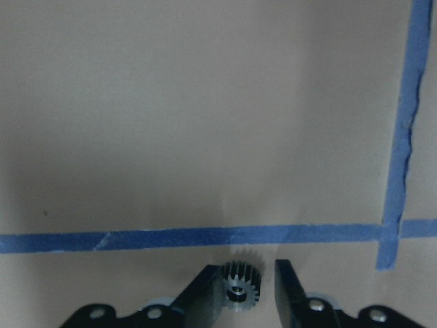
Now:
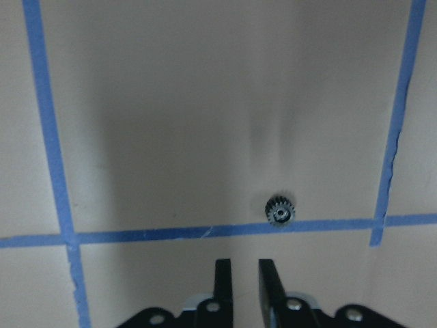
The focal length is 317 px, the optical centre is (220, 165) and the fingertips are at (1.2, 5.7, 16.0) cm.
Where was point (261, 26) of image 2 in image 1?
out of view
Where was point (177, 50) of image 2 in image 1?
out of view
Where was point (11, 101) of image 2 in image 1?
out of view
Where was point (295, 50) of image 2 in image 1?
out of view
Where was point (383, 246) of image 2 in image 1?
[399, 269]
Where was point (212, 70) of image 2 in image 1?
out of view
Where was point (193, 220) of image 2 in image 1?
[77, 222]
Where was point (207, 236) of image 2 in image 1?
[103, 249]
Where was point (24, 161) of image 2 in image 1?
out of view
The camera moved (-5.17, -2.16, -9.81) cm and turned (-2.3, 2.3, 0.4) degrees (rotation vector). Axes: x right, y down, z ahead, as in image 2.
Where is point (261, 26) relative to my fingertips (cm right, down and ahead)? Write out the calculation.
In image 1: out of view, so can't triangulate
Estimated depth ≈ 20.4 cm
Right of the camera = (x − centre x) × depth / focal length = (261 − 220) × 20.4 / 317 = 2.6 cm
Down from the camera = (y − centre y) × depth / focal length = (26 − 165) × 20.4 / 317 = -8.9 cm
From the fingertips = (right, down, depth) − fingertips = (2.6, -8.9, 20.4) − (1.2, 5.7, 16.0) = (1.4, -14.6, 4.4) cm
Between the fingers? no
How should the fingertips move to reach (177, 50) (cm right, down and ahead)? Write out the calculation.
In image 1: out of view, so can't triangulate
Estimated depth ≈ 20.5 cm
Right of the camera = (x − centre x) × depth / focal length = (177 − 220) × 20.5 / 317 = -2.8 cm
Down from the camera = (y − centre y) × depth / focal length = (50 − 165) × 20.5 / 317 = -7.4 cm
From the fingertips = (right, down, depth) − fingertips = (-2.8, -7.4, 20.5) − (1.2, 5.7, 16.0) = (-4.0, -13.1, 4.5) cm
Between the fingers? no
